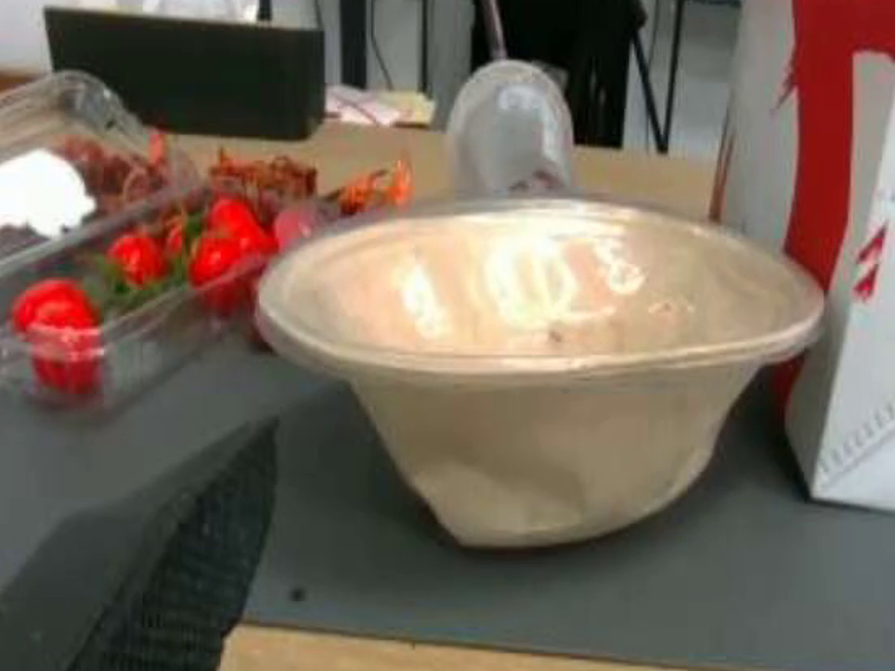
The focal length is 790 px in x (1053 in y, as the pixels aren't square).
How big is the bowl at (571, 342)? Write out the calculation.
Actual size ≈ 14.1 cm
Edges: (443, 209), (698, 475)
Size in the image = √((698 - 443)² + (475 - 209)²) = 368 px
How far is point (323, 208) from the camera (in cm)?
47.7
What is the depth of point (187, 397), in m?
0.354
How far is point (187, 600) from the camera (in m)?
0.090
